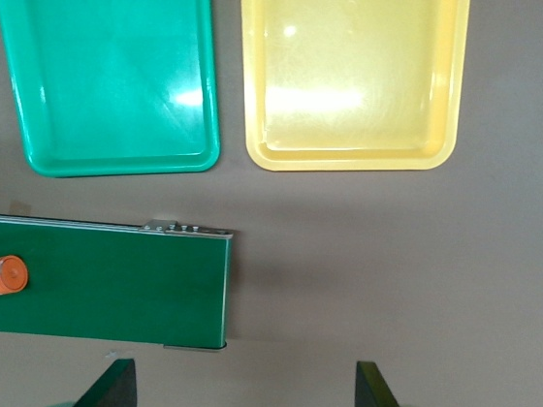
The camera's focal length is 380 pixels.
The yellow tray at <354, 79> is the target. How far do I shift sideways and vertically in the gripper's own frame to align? right: 11.7 centimeters, then up: 21.9 centimeters
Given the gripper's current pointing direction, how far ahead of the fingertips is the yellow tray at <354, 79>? roughly 34.1 centimeters
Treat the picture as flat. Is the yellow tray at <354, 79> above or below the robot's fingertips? above
